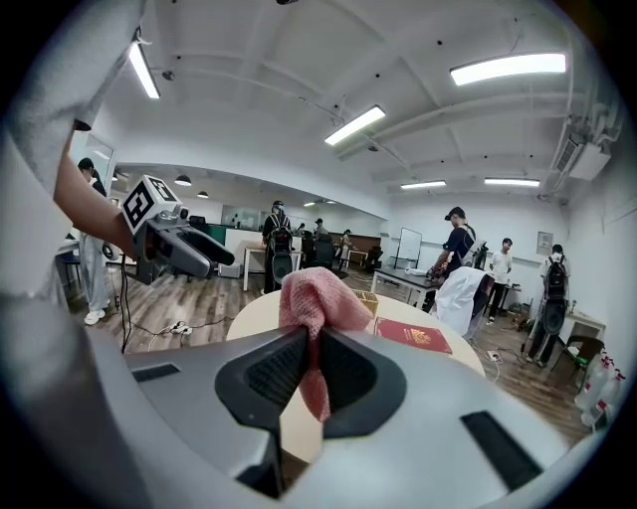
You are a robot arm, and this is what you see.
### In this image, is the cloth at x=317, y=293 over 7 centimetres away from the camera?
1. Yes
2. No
1

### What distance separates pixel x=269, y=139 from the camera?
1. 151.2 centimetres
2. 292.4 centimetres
2

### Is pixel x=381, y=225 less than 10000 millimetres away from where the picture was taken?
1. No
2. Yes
2

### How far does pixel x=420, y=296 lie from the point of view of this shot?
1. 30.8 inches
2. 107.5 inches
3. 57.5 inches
3

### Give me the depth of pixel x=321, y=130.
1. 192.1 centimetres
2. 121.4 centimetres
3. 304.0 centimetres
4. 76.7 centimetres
3

